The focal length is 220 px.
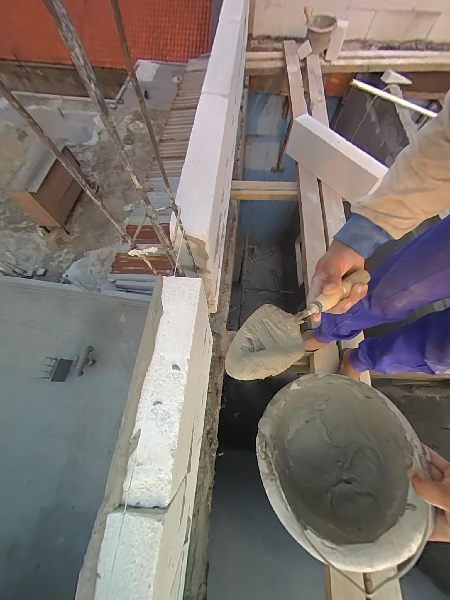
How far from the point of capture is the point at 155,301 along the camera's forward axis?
440 millimetres

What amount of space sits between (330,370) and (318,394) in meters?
0.508

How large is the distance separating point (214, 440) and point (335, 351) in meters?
0.630

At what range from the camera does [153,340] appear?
0.416m

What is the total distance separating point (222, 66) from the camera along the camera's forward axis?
0.931 metres

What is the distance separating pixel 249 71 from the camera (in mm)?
1926

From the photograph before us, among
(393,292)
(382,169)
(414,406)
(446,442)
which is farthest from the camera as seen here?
(414,406)

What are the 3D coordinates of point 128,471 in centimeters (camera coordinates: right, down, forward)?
(-14.8, 26.5, 33.8)

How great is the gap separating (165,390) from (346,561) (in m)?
0.331

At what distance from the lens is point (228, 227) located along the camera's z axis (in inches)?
50.67

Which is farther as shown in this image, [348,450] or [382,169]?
[382,169]

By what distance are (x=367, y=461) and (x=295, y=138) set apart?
4.958ft

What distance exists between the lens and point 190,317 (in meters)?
0.437

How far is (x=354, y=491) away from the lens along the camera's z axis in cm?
41.8

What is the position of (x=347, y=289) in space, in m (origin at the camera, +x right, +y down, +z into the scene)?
(0.202, -0.017, 0.362)

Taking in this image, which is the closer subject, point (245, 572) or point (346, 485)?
point (346, 485)

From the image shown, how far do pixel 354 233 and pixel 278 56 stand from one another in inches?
100.70

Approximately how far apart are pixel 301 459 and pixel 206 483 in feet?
1.797

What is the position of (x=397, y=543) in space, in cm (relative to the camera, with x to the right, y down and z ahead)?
(21.8, 30.7, 27.7)

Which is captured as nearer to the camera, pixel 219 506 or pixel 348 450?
pixel 348 450

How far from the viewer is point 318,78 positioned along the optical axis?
73.77 inches

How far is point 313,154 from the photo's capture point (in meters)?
1.303

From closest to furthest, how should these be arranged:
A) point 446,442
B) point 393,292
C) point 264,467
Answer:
point 264,467 → point 393,292 → point 446,442
